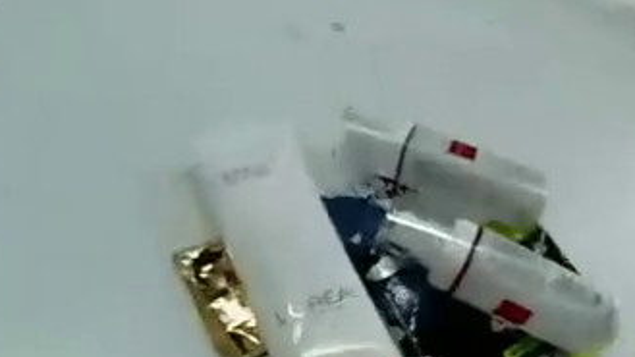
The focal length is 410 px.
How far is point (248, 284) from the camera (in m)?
0.158
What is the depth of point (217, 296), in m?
0.171
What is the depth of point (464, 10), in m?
0.429
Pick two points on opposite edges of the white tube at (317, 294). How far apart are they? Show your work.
True size ≈ 4.3 cm
Endpoints: (259, 324), (355, 276)
Size in pixels = √((355 − 259)² + (324 − 276)²) = 107 px
